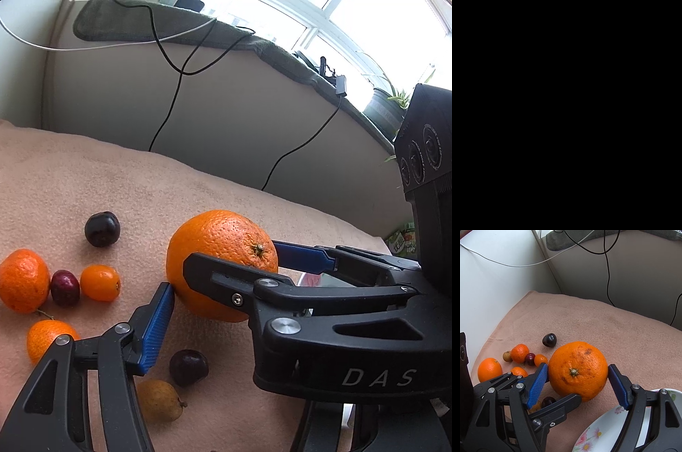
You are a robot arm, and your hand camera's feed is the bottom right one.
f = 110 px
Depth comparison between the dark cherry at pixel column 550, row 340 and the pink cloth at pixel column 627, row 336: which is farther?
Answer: the dark cherry
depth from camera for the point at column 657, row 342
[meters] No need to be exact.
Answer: 0.13 m
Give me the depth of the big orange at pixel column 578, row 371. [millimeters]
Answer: 97 mm
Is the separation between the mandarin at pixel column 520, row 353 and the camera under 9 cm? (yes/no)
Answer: no
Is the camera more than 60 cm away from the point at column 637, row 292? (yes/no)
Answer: no
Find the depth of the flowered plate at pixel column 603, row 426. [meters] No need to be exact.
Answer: 0.09 m
